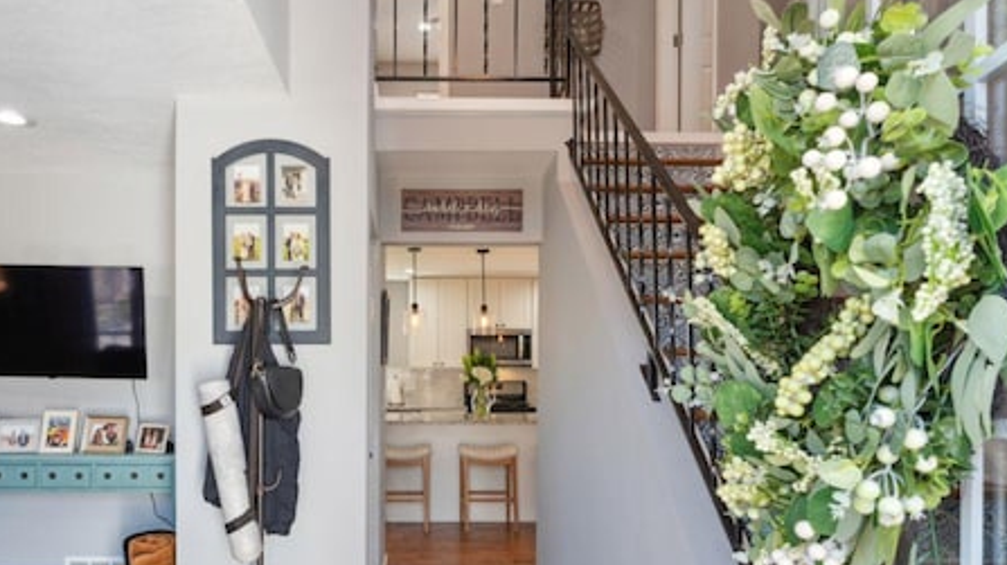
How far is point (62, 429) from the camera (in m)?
3.920
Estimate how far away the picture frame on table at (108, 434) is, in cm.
393.2
